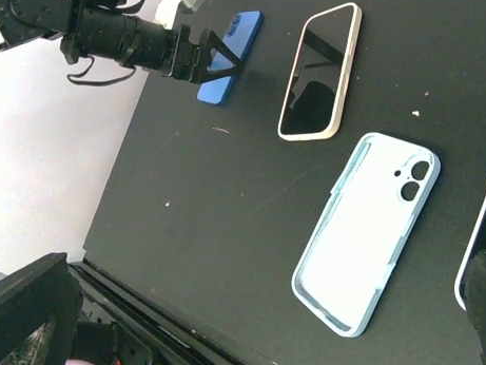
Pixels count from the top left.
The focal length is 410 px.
Question: Need to know how long the phone case @ 347,263 is before moving on. In cm, please. Answer in JSON.
Answer: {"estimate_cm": 15.4}

